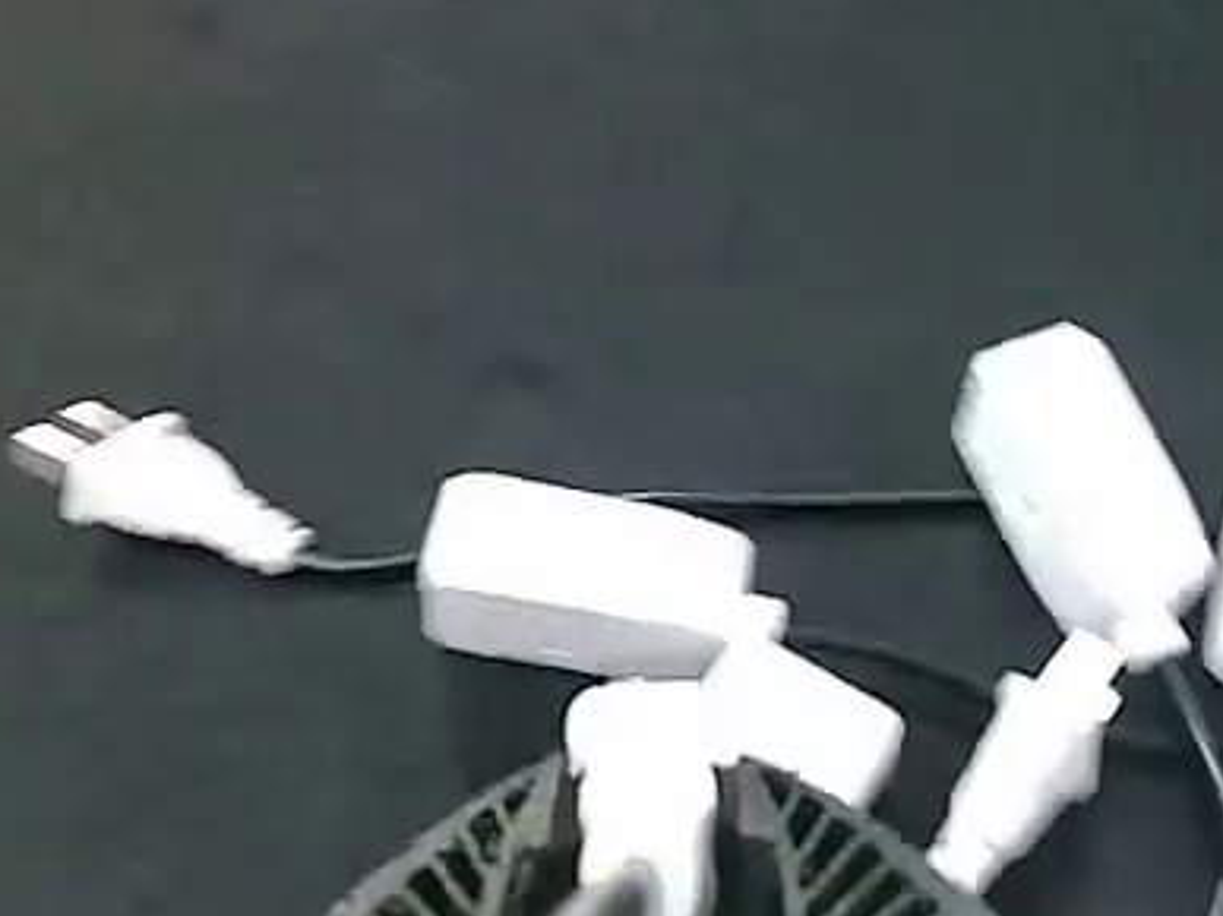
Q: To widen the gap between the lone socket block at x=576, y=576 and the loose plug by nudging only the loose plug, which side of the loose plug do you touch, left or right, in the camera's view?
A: right
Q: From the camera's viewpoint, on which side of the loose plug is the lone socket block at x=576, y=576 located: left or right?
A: right
